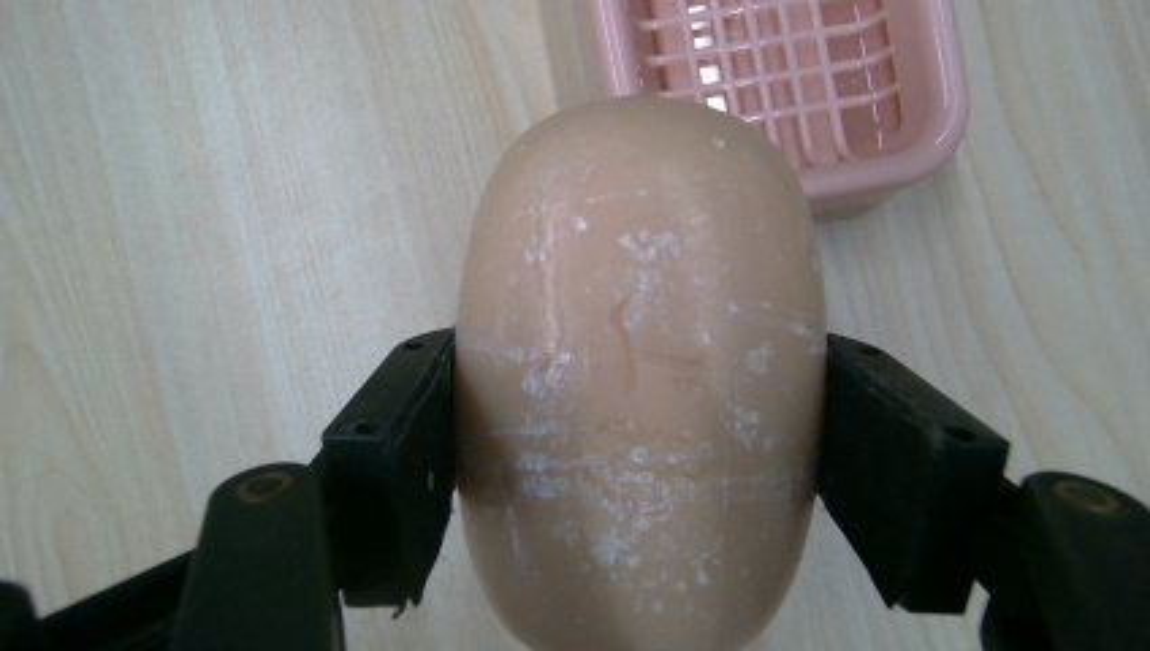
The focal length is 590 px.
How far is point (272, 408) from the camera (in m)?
0.170
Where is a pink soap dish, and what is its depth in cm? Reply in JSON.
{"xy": [836, 71], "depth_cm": 15.6}
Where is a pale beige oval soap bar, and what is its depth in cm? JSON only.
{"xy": [641, 351], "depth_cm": 7.1}
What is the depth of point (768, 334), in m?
0.073
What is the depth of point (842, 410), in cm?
8.1
